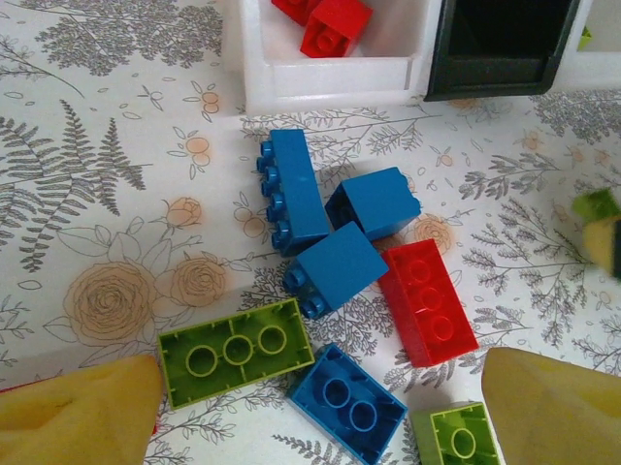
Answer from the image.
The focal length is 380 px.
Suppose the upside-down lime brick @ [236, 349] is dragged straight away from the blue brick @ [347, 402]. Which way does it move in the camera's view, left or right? left
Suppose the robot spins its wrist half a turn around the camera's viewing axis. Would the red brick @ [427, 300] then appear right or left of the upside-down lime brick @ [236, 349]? left
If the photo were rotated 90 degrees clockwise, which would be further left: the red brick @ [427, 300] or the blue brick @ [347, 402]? the blue brick
